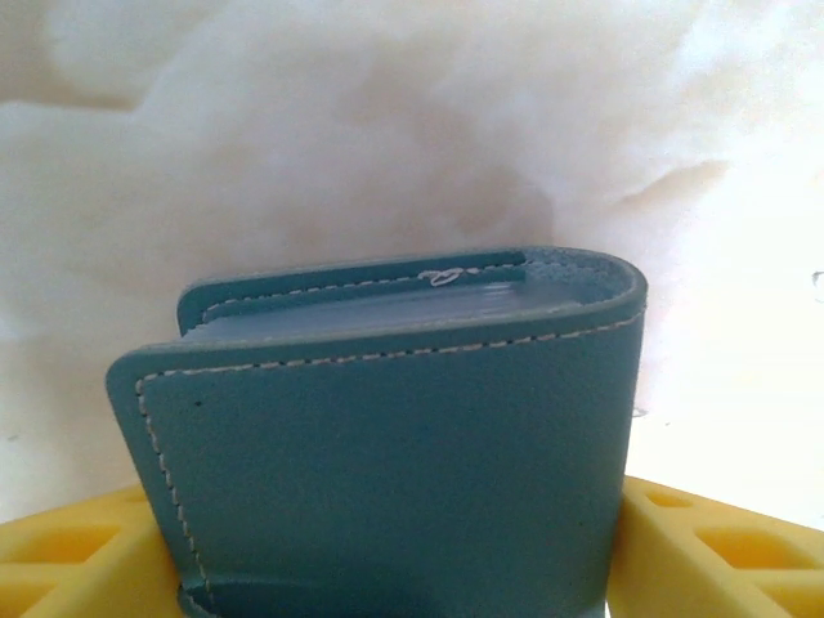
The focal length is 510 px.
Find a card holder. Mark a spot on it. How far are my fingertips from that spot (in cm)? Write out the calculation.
Where the fingertips would meet: at (407, 498), depth: about 9.4 cm
Card holder: at (386, 477), depth: about 6.8 cm
Forward = object depth - fingertip depth = 6.8 - 9.4 = -2.6 cm
Right of the fingertips: about -0.3 cm
Down from the fingertips: about -1.2 cm
Total distance = sqrt(forward^2 + right^2 + down^2) = sqrt((-2.6)^2 + (-0.3)^2 + (-1.2)^2) = 2.9 cm
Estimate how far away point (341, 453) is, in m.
0.066
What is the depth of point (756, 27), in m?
0.083
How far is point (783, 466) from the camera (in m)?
0.124
